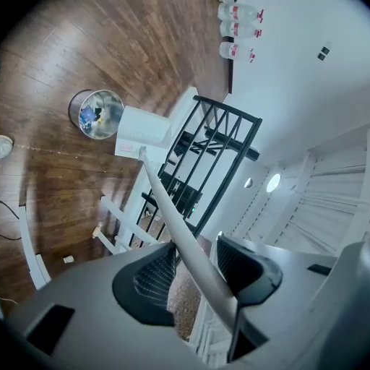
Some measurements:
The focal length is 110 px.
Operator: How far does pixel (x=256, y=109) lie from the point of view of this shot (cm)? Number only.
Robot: 192.1
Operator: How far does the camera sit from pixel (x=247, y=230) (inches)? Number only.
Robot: 156.9
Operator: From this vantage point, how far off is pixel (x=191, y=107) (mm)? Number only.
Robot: 1209
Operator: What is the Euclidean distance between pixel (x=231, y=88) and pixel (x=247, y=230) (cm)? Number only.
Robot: 494.2
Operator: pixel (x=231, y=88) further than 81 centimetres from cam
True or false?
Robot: true
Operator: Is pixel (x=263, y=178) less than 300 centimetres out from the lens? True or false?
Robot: false
